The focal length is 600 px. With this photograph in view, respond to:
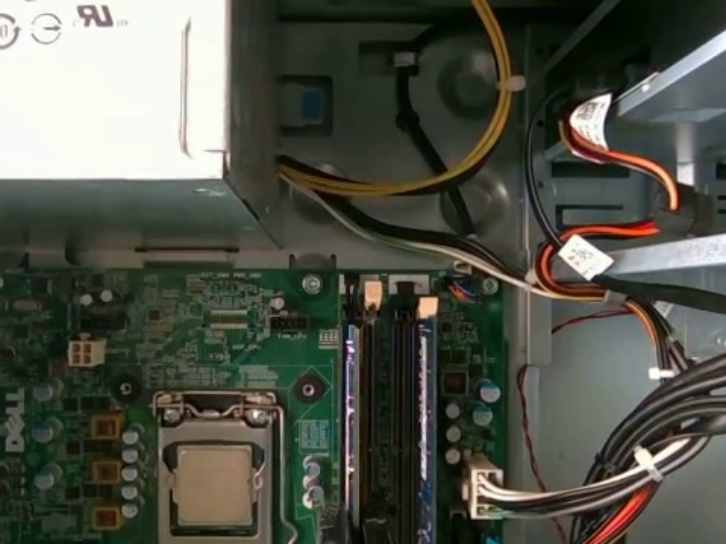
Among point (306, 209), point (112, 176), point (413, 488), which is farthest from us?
point (306, 209)

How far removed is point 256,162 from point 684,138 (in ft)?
0.530

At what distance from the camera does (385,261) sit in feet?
0.835

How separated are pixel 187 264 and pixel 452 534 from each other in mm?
152

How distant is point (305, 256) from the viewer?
0.836 ft

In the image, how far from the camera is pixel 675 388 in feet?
0.655

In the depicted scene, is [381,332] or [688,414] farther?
[381,332]

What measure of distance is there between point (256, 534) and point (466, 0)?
23.0 centimetres

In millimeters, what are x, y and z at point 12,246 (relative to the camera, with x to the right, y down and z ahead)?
(-145, -11, 238)

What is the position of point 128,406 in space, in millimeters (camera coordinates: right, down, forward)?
(-96, 55, 237)

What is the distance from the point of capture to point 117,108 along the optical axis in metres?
0.104

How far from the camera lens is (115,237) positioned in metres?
0.208

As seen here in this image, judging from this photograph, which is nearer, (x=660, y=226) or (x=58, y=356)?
(x=660, y=226)

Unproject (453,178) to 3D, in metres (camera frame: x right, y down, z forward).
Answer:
(0.032, -0.034, 0.221)

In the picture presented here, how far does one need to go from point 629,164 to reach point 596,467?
4.03 inches

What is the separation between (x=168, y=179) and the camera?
105 millimetres

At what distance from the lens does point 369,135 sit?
0.261 metres

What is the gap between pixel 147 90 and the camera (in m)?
0.104

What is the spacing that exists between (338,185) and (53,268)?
12.2 cm

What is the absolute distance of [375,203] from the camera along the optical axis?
0.255 m

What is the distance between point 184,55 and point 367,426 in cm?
17.0

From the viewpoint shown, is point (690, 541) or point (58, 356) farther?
point (690, 541)

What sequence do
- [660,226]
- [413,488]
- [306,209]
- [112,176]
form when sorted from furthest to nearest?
[306,209], [413,488], [660,226], [112,176]
